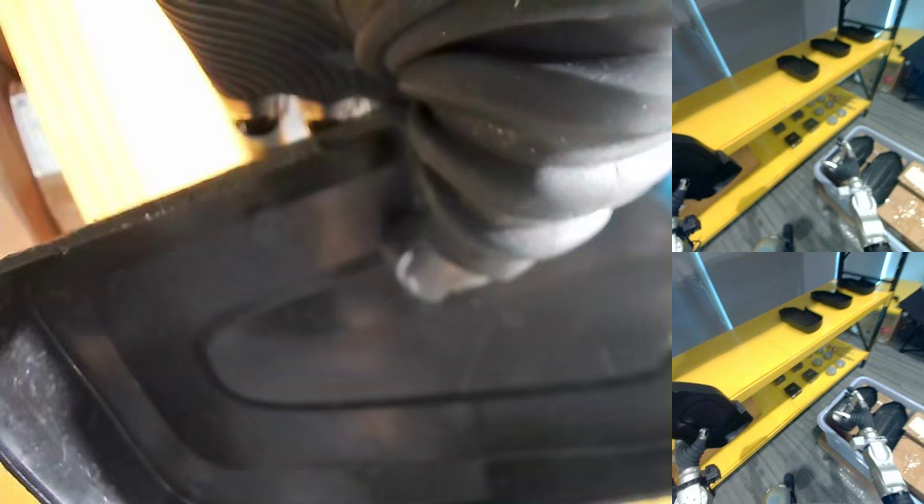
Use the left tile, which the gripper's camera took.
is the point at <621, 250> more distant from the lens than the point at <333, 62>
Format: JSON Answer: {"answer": true}
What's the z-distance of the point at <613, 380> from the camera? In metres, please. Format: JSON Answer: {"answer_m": 0.134}
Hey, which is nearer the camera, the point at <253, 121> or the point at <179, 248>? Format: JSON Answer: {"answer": "point at <253, 121>"}
